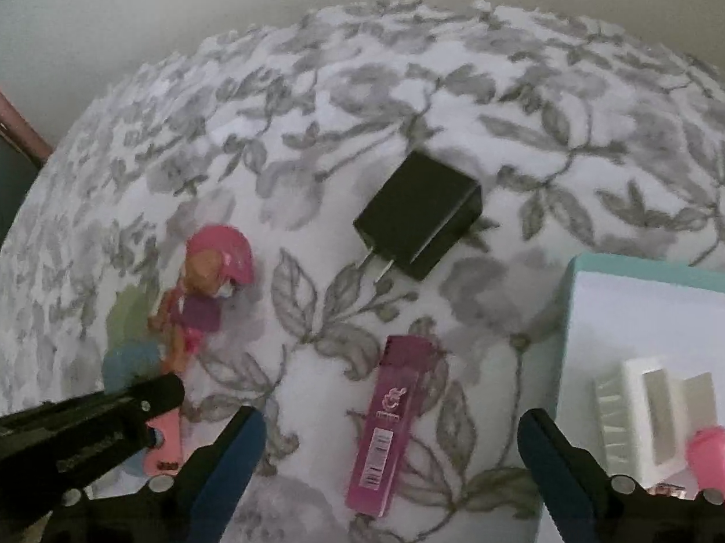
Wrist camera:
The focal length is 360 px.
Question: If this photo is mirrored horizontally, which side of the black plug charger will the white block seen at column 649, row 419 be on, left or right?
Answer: Left

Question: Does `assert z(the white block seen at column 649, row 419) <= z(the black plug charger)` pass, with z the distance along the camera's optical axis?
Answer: Yes

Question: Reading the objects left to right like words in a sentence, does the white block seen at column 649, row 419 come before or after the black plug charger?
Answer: After

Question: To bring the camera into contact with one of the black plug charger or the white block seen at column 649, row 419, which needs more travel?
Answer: The black plug charger

